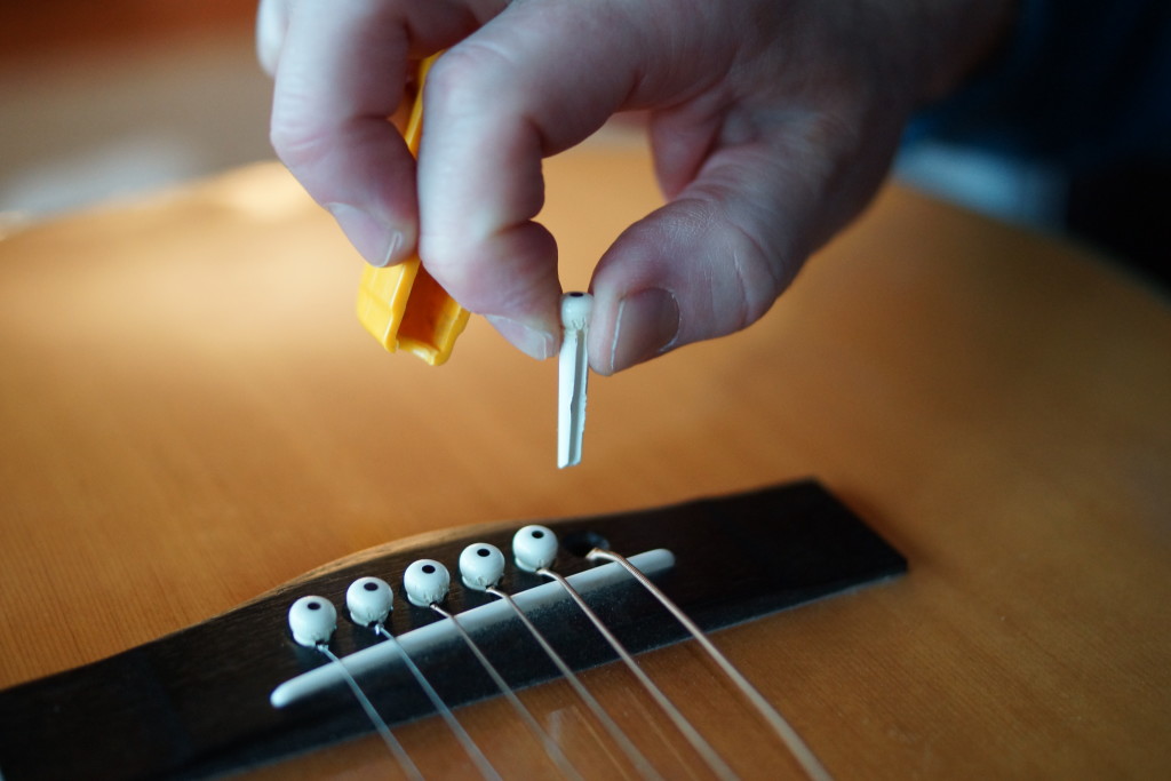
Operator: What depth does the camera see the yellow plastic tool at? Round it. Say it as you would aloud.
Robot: Twenty-seven centimetres.
